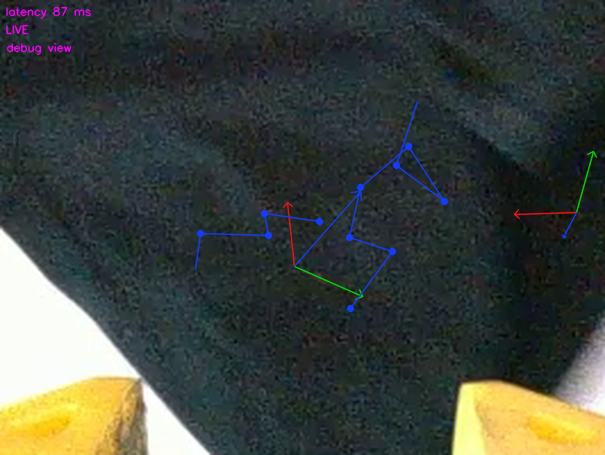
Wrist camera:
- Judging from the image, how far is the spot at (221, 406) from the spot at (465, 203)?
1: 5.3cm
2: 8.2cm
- 2: 8.2cm
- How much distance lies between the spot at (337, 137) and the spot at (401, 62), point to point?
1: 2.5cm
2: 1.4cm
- 1: 2.5cm
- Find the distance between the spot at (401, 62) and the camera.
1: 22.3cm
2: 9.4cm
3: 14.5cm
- 1: 22.3cm
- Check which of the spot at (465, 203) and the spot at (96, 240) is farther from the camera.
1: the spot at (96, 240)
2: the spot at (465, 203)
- 1: the spot at (96, 240)
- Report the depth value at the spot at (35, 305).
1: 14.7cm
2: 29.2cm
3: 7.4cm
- 2: 29.2cm
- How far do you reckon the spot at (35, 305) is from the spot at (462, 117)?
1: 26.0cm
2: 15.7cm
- 2: 15.7cm
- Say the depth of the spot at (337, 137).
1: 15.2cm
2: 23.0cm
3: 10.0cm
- 2: 23.0cm
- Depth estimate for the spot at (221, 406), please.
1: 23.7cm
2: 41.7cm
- 1: 23.7cm
